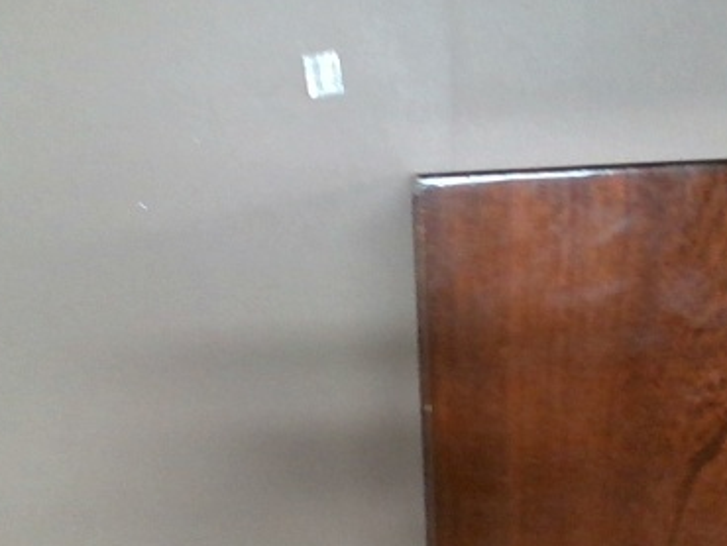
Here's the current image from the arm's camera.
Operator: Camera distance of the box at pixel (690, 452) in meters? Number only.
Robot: 0.370
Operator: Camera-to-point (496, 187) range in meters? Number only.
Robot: 0.358
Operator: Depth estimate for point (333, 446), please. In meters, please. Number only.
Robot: 0.594
